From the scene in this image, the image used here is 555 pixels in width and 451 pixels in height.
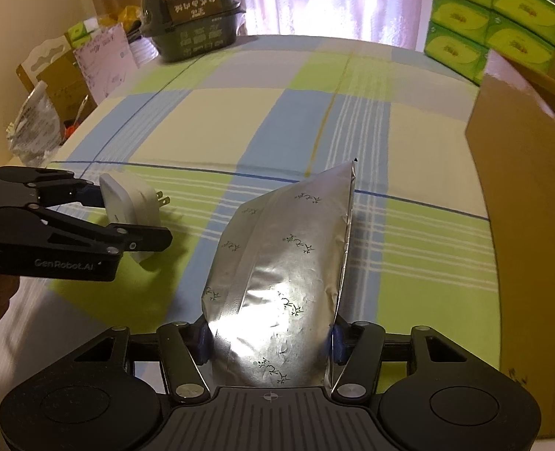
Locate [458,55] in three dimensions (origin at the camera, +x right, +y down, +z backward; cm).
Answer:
(34.8, -33.6, -37.2)

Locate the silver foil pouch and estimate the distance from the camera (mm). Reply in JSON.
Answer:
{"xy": [286, 270], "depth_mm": 113}

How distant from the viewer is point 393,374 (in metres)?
0.14

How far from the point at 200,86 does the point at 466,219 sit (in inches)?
15.95

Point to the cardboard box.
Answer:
(522, 218)

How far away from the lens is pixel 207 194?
252 mm

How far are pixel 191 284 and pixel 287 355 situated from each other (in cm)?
12.3

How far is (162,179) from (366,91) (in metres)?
0.29

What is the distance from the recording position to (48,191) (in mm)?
154

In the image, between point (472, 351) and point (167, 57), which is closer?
point (472, 351)

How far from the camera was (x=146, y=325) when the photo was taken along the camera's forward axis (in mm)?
180

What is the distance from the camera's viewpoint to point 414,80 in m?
0.37

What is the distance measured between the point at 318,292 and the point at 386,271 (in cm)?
10.7

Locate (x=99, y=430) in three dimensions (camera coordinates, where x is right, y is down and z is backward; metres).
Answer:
(-0.035, 0.040, -0.035)

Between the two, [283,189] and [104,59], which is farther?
[104,59]

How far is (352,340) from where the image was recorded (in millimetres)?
91

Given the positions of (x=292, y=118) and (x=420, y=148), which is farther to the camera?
(x=292, y=118)

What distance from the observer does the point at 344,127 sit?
295mm

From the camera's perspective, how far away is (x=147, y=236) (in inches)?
6.89
